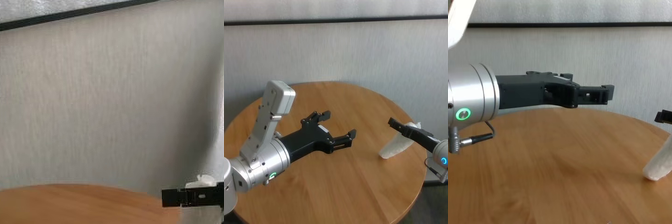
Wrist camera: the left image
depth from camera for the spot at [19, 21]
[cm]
The depth of the spot at [19, 21] is 56.8 cm.
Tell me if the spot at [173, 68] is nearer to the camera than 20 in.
no
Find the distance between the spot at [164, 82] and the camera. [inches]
The camera sees the spot at [164, 82] at a depth of 38.4 in.
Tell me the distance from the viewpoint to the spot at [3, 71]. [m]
The distance from the camera to the spot at [3, 71] is 0.599 m.
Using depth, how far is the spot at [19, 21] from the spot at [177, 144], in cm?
A straight line from the spot at [19, 21] to the spot at [177, 144] would be 70.0 cm long.
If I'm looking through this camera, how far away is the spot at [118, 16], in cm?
Seen from the camera, the spot at [118, 16] lies at a depth of 76.8 cm.
